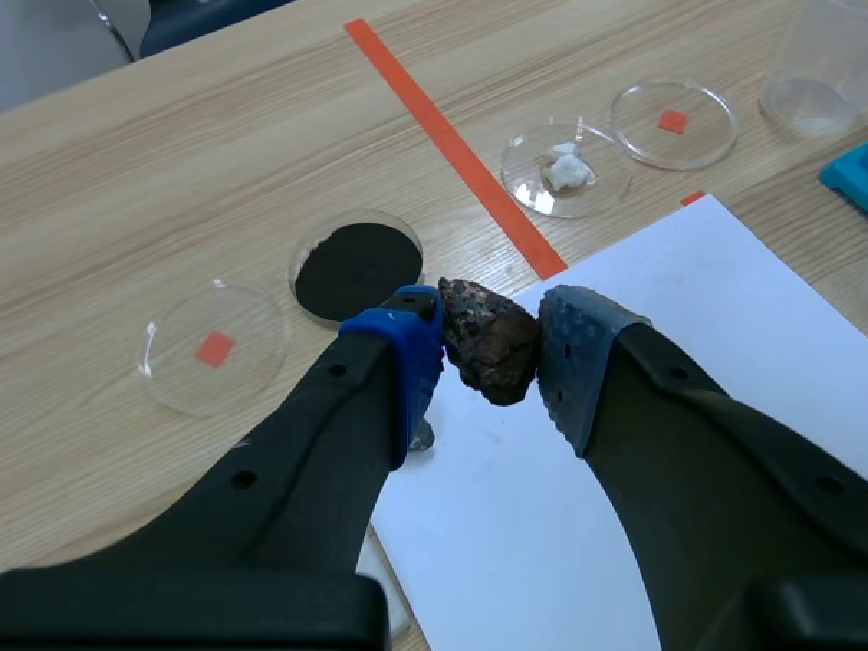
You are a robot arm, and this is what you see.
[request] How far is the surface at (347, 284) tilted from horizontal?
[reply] 2°.
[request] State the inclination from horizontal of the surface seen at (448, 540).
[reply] 1°.
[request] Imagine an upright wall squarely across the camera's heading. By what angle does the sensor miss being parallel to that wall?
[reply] 61°.
